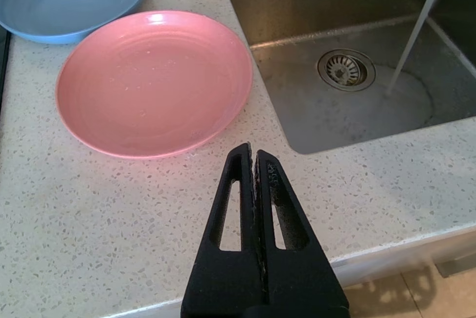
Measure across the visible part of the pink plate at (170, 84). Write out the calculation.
Physical size ≈ 20.6 cm
Edges: (56, 84), (252, 84)
Size in the image = 252 - 56 = 196 px
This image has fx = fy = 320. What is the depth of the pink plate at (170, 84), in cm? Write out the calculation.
Distance = focal length * physical size / size in the image = 320 * 20.6 / 196 = 33.6 cm
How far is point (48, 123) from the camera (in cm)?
34.6
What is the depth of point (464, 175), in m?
0.289
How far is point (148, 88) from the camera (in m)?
0.364
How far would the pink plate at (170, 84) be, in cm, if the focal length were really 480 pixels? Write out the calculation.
Distance = focal length * physical size / size in the image = 480 * 20.6 / 196 = 50.4 cm
